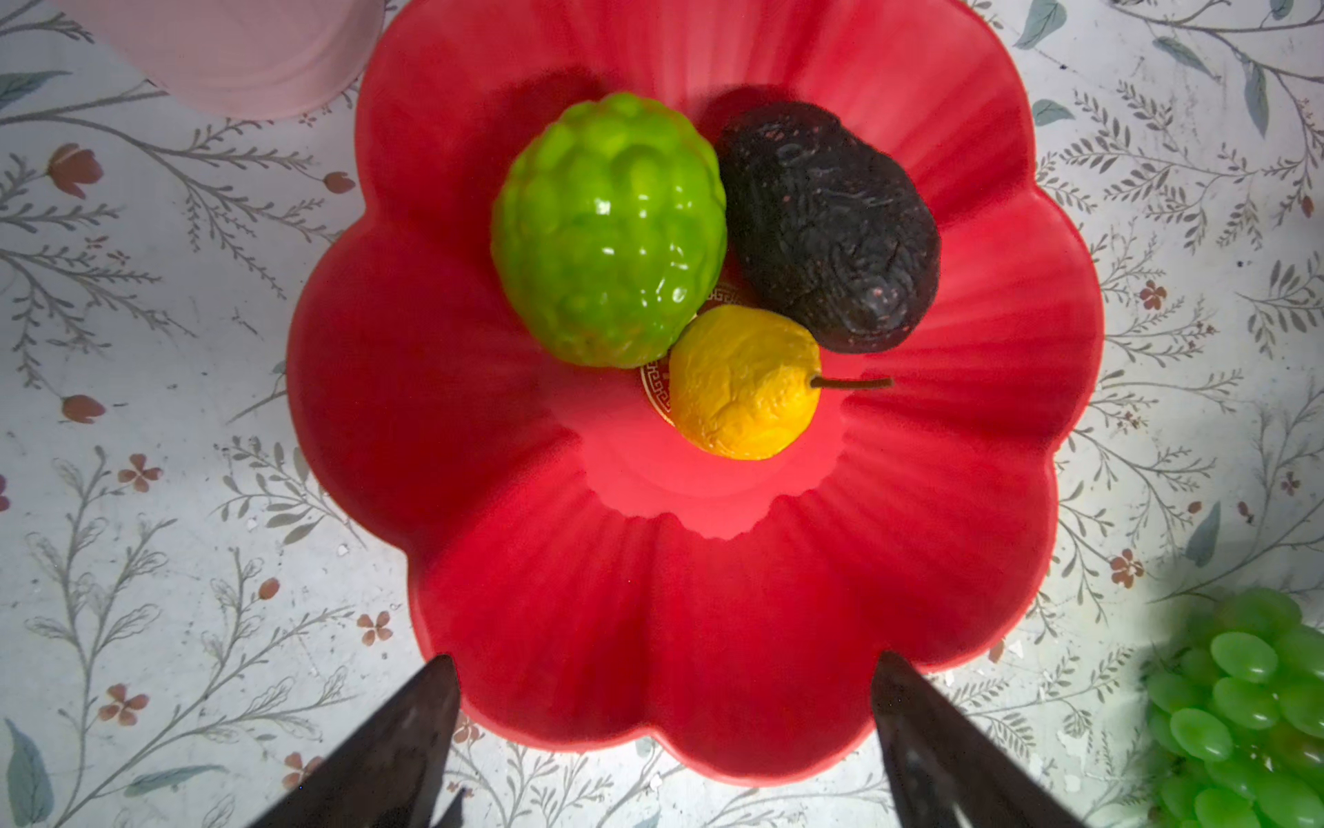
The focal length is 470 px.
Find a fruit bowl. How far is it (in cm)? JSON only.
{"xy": [931, 538], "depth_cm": 18.1}
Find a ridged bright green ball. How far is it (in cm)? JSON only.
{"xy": [609, 229], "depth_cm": 11.3}
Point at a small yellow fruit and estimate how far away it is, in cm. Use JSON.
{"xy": [742, 383], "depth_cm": 14.0}
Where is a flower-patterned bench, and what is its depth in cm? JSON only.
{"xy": [180, 430], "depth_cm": 16.2}
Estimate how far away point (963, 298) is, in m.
0.18
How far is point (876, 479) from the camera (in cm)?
19.5
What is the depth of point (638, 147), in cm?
11.5
